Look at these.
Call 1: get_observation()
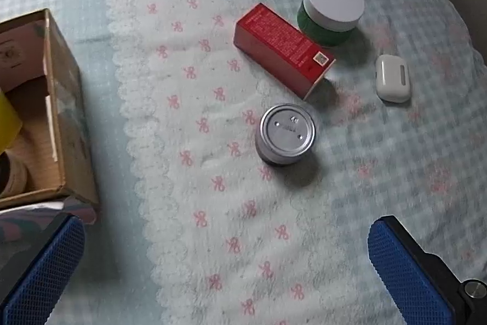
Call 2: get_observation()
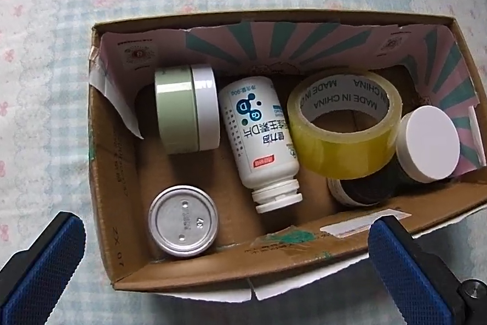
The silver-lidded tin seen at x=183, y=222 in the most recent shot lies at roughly 0.236 m from the camera.
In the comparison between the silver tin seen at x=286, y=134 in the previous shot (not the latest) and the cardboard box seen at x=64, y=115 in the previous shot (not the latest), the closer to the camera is the cardboard box.
